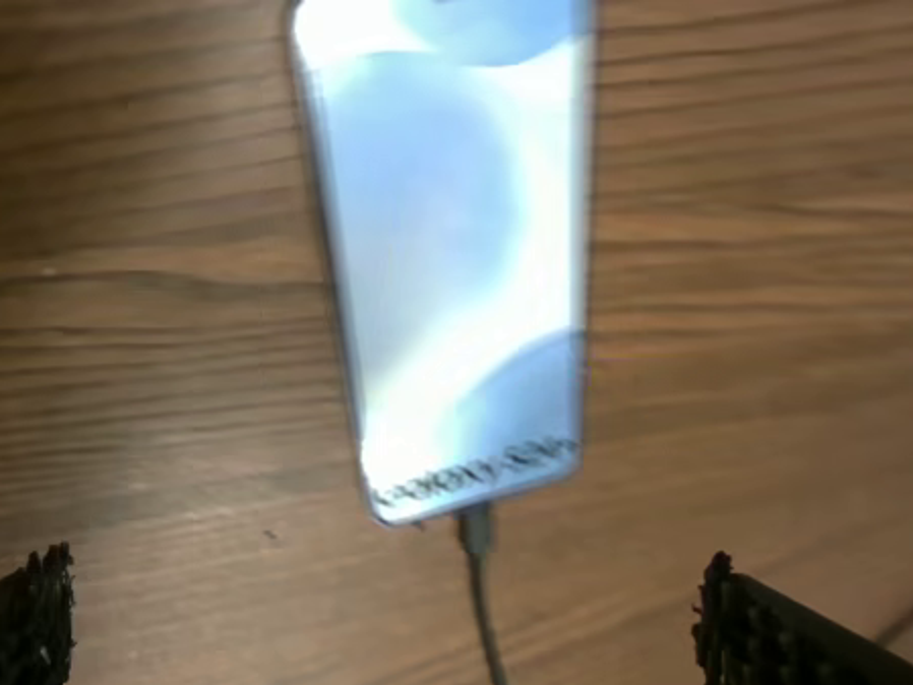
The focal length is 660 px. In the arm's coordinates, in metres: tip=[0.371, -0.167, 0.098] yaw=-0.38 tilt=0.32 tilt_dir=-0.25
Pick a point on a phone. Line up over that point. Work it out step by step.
Phone: at (444, 82)
Going straight down, the gripper lands at: (271, 341)
Gap right in the picture ~ 0.046 m
Gap up in the picture ~ 0.068 m
Picture right, in the arm's axes = (cos(yaw), sin(yaw)) = (cos(-0.38), sin(-0.38)) = (0.929, -0.371)
Picture up, in the arm's axes = (-sin(yaw), cos(yaw)) = (0.371, 0.929)
Move = gap right * picture right + gap up * picture up = 0.046 * (0.929, -0.371) + 0.068 * (0.371, 0.929) = (0.068, 0.046) m
New position = tip + move = (0.371, -0.167) + (0.068, 0.046) = (0.439, -0.121) m
Distance to move = sqrt(0.068**2 + 0.046**2) = 0.082 m
Lined up to begin with (within 0.02 m)? 0.082 >= 0.02, so no
